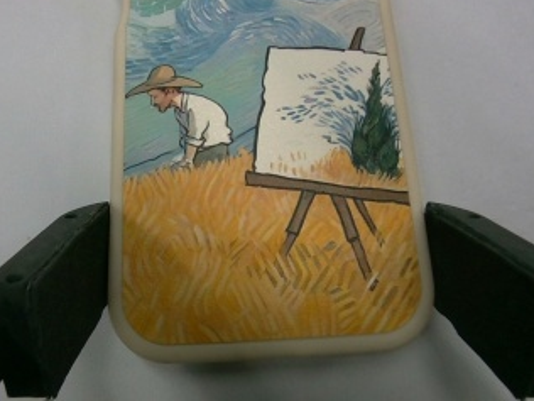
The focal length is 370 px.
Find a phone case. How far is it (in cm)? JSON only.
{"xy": [271, 259], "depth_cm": 8.0}
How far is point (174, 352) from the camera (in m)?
0.08
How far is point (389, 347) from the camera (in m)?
0.08
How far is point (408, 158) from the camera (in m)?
0.08
